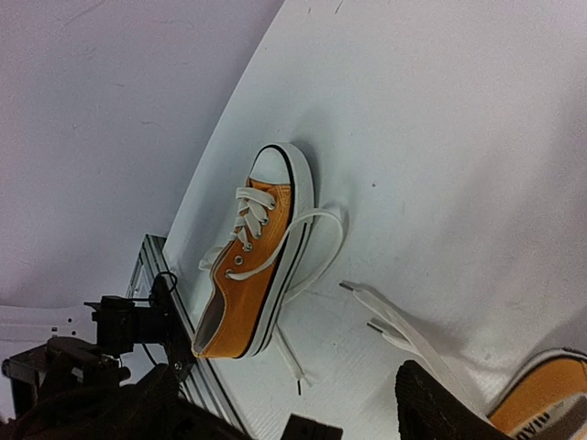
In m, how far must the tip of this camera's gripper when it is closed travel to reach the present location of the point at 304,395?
0.23

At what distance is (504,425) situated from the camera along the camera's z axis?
11.7 cm

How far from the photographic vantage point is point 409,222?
0.25 metres

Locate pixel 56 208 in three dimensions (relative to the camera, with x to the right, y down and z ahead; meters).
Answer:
(-0.415, -0.022, 0.466)

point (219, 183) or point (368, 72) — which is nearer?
point (368, 72)

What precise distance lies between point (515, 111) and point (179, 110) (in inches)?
19.15

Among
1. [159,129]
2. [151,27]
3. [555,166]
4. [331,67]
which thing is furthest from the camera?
[159,129]

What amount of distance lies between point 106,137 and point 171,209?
0.648 feet

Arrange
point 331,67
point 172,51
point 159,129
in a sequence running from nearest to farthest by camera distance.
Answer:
point 331,67
point 172,51
point 159,129

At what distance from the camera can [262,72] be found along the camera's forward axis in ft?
1.49

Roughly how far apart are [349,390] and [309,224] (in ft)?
0.55

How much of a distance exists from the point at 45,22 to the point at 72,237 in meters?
0.39

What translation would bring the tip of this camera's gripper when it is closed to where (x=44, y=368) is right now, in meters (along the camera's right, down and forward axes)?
(-0.156, 0.043, 0.051)

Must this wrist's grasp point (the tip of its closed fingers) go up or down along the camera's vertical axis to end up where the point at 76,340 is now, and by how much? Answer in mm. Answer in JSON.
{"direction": "down", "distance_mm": 36}

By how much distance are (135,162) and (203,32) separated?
25.1 centimetres

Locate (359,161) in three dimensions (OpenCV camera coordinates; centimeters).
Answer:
(6.9, -5.6, 29.5)

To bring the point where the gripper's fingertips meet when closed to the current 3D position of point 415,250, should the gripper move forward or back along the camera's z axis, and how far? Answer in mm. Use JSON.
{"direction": "forward", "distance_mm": 145}

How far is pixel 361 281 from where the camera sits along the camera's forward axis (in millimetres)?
270

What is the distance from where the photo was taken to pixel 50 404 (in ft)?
0.39

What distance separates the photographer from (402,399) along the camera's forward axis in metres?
0.09

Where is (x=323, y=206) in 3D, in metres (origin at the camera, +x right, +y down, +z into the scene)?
(0.037, -0.014, 0.319)

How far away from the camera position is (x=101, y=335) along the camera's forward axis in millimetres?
379

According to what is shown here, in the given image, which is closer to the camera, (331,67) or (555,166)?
(555,166)

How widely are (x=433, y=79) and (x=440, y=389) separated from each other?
26.4 centimetres

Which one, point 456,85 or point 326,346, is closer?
point 456,85

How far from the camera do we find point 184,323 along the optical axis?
0.48 meters

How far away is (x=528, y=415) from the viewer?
105mm
